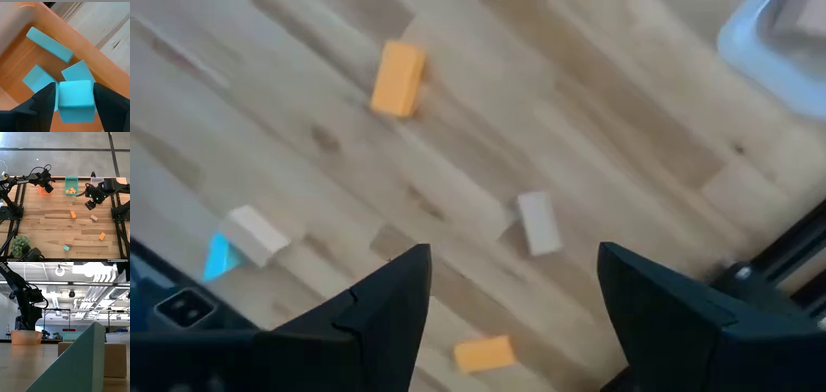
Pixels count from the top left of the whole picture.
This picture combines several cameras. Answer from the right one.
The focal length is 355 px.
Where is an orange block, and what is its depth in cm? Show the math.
Location: (397, 77)
Endpoints: (390, 115), (409, 42)
Size in the image = sqrt((409 - 390)**2 + (115 - 42)**2) = 75 px
Real size ~ 6.4 cm
Depth = focal length * real size / size in the image = 355 * 6.4 / 75 = 30.3 cm
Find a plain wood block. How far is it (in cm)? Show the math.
Location: (537, 223)
Endpoints: (530, 193), (547, 252)
Size in the image = sqrt((547 - 530)**2 + (252 - 193)**2) = 61 px
Real size ~ 6.3 cm
Depth = focal length * real size / size in the image = 355 * 6.3 / 61 = 36.7 cm
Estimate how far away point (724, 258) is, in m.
0.348
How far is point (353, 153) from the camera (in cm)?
36.2
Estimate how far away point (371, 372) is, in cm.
6.4
